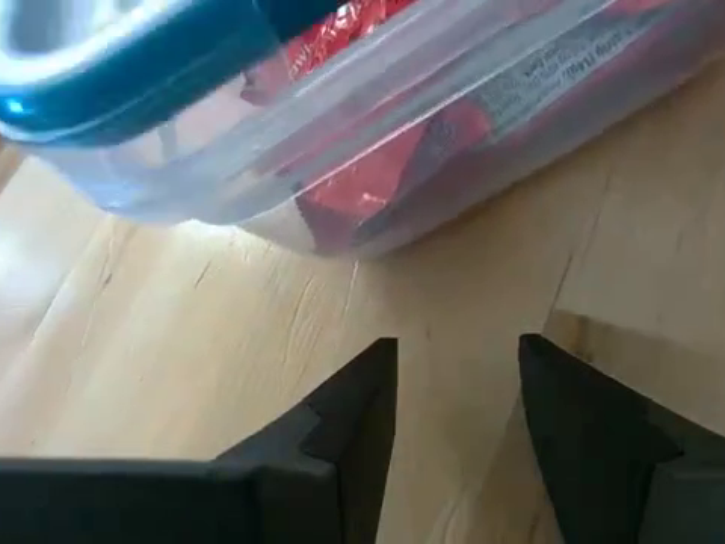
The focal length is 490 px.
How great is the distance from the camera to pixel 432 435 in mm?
103

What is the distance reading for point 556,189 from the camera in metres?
0.11

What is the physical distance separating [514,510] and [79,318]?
0.15m

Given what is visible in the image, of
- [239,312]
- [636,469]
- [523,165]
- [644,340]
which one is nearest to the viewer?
[636,469]

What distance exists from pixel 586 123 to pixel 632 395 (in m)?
0.06

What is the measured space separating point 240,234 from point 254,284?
19 mm

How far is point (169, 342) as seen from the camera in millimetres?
151

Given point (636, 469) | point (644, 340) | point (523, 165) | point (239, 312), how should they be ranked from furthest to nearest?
point (239, 312) → point (523, 165) → point (644, 340) → point (636, 469)

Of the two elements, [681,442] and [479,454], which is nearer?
[681,442]

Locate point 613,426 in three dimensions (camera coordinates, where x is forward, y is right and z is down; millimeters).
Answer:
(64, 35, 21)

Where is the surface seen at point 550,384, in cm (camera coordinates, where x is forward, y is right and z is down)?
(8.4, 3.4, 2.0)

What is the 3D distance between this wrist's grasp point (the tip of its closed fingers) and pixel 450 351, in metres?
0.004

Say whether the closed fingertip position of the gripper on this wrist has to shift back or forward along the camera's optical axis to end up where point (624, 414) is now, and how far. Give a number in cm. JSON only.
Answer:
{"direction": "back", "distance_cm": 4.1}

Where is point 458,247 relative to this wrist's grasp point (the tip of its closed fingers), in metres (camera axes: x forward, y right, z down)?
(0.006, 0.001, -0.026)

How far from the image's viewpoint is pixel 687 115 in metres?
0.10

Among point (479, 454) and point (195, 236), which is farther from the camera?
point (195, 236)

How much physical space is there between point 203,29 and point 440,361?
0.250 ft

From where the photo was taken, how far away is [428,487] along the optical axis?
100 millimetres

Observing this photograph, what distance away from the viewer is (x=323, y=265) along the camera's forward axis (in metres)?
0.13

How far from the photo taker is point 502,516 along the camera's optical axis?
3.61 inches

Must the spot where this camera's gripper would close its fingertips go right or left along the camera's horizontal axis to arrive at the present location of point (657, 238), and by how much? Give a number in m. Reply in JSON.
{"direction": "right", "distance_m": 0.039}

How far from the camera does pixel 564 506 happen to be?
80mm

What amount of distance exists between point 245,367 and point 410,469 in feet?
0.18

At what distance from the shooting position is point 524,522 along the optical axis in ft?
0.29

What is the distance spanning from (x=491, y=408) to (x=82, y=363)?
133 millimetres

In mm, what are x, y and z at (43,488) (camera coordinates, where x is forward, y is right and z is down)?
(37, -23, 16)

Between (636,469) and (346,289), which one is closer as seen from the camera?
(636,469)
